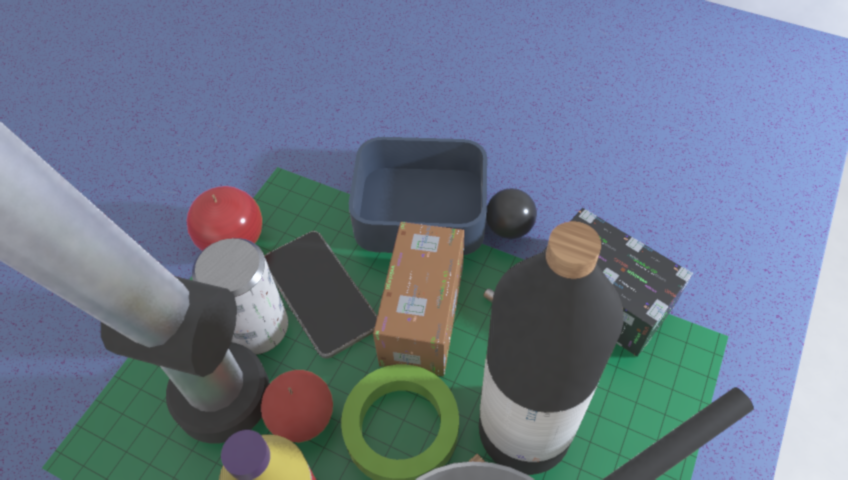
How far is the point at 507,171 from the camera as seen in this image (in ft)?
2.766

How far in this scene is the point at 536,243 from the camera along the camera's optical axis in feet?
2.565

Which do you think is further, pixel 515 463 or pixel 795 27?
pixel 795 27

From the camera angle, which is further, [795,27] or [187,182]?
[795,27]

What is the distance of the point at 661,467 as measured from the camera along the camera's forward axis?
1.742 feet

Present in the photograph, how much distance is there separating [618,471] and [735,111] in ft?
1.815

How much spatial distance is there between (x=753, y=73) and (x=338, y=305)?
0.638 metres

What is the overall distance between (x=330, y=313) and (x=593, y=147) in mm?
387

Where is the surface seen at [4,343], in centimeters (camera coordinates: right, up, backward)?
(-43.9, -10.8, -72.7)

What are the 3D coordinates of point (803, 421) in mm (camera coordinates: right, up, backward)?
(731, -350, -1337)

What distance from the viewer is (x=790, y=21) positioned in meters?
0.986

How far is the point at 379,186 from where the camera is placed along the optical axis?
2.723 feet

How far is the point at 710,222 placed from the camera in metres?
0.792

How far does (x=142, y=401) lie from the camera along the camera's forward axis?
685 mm

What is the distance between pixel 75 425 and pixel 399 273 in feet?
1.137

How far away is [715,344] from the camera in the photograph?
0.705 m

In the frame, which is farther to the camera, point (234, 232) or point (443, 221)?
point (443, 221)
